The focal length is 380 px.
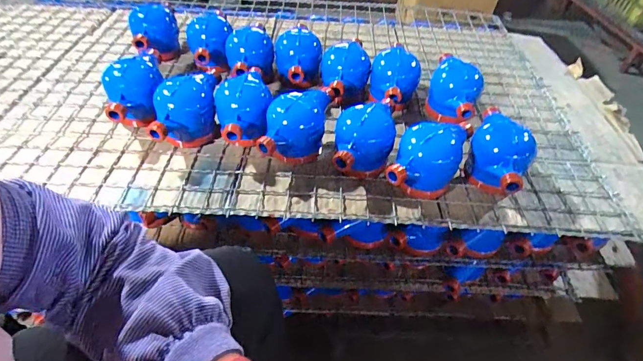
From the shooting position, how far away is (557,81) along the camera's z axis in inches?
32.90

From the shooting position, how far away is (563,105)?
2.468 feet

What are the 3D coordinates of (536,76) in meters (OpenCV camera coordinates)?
(0.474, -0.229, 0.842)

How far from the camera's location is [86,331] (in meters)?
0.297

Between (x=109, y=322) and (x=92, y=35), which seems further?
(x=92, y=35)

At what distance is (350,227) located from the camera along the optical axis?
0.538m

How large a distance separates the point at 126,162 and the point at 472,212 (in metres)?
0.486

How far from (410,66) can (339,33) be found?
17.37 inches

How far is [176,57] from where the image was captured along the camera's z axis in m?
0.727

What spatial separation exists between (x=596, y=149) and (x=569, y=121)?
8.4 centimetres

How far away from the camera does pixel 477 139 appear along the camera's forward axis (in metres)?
0.557

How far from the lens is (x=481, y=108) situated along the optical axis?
73.1 cm

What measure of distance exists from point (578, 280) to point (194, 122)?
70.8 cm

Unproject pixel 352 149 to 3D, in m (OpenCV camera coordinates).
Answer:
(0.041, -0.041, 0.509)

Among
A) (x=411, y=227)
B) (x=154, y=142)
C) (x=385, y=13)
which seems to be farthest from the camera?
(x=385, y=13)

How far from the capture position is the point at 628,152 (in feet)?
2.157

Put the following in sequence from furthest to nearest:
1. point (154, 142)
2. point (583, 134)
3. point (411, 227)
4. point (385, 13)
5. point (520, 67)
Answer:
point (385, 13) → point (520, 67) → point (583, 134) → point (154, 142) → point (411, 227)

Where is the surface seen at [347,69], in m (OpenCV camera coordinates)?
(0.047, -0.198, 0.689)

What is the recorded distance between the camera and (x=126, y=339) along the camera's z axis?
267mm

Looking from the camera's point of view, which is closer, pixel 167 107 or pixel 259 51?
pixel 167 107

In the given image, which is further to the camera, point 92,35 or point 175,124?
point 92,35

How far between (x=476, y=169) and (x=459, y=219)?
81mm

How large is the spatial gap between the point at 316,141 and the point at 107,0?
61.4cm
